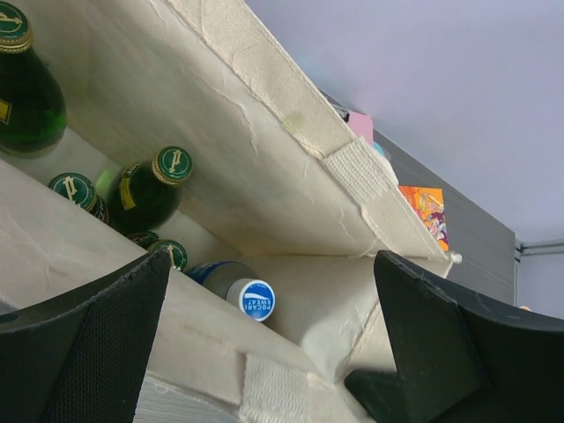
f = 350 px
> Do you think the spot at (503,130) or the spot at (343,226) is closer to the camera?
[a] the spot at (343,226) [b] the spot at (503,130)
[a]
> Can you estimate how far the spot at (312,55) is from the spot at (335,361)?
[a] 0.476 m [b] 0.851 m [c] 1.522 m
[a]
> Depth comparison between the spot at (4,234) and the spot at (537,396): which is farther?
[a] the spot at (537,396) [b] the spot at (4,234)
[b]
> Does the spot at (335,361) lie farther from the camera than the spot at (312,55)?
[a] Yes [b] No
[b]
> the depth at the spot at (10,142)?
[a] 0.941 m [b] 0.536 m [c] 0.305 m [d] 0.174 m
[c]
